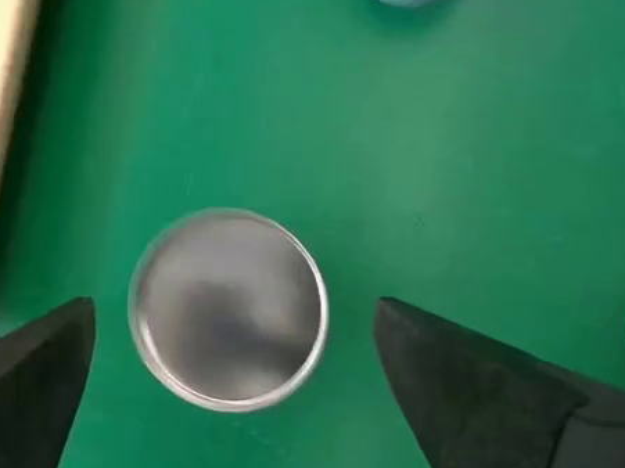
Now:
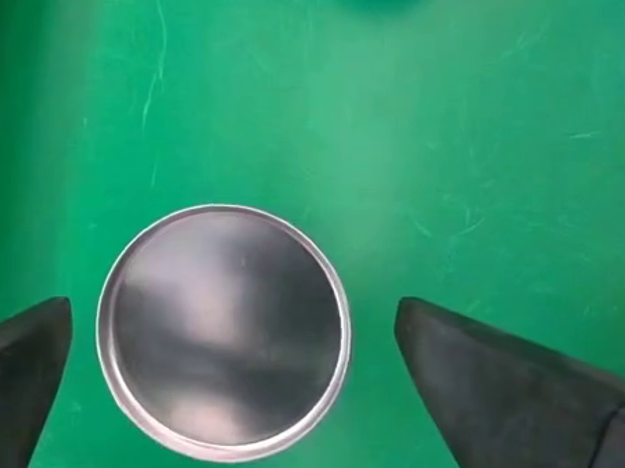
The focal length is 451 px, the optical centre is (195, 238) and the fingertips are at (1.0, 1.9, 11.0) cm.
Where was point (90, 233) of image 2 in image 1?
[132, 229]
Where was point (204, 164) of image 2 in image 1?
[235, 171]
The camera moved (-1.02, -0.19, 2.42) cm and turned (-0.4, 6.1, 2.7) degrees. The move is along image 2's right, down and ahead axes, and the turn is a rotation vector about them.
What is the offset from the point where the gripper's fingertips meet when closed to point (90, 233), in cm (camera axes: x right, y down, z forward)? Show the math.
Same point in image 1: (132, 229)
Lens distortion: small
With the camera's turn undone = (132, 229) rotated by (0.4, -6.1, -2.7) degrees = (82, 230)
Disparity in x = 82 - 90 = -8 px, too small to triangulate
Estimated depth ≈ 23.2 cm
Right of the camera = (x - centre x) * depth / focal length = (90 - 195) * 23.2 / 451 = -5.4 cm
Down from the camera = (y - centre y) * depth / focal length = (233 - 238) * 23.2 / 451 = -0.3 cm
From the fingertips = (right, down, depth) - fingertips = (-5.4, -0.3, 23.2) - (1.0, 1.9, 11.0) = (-6.4, -2.2, 12.2) cm
Between the fingers? no
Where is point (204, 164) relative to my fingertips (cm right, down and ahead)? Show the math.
Same point in image 1: (235, 171)
Lens distortion: small
With the camera's turn undone = (235, 171) rotated by (0.4, -6.1, -2.7) degrees = (184, 167)
Disparity in x = 184 - 204 = -20 px
Pixels from centre = 184 - 195 = -11 px
Depth = (focal length * move right - pixels from centre * move ahead) / disparity = (451 * (-1.02) - (-11) * 2.42) / (-20) = (-460.02 - (-26.62)) / (-20) = -433.4 / (-20) = 21.7 cm
Right of the camera = (x - centre x) * depth / focal length = (204 - 195) * 21.7 / 451 = 0.4 cm
Down from the camera = (y - centre y) * depth / focal length = (164 - 238) * 21.7 / 451 = -3.6 cm
From the fingertips = (right, down, depth) - fingertips = (0.4, -3.6, 21.7) - (1.0, 1.9, 11.0) = (-0.6, -5.5, 10.7) cm
Between the fingers? no
